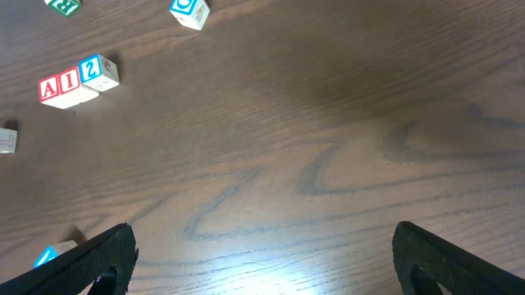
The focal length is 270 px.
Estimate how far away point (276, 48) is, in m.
0.30
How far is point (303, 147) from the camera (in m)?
0.28
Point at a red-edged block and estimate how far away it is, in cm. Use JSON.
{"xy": [62, 91], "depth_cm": 31.6}
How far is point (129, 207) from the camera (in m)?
0.31
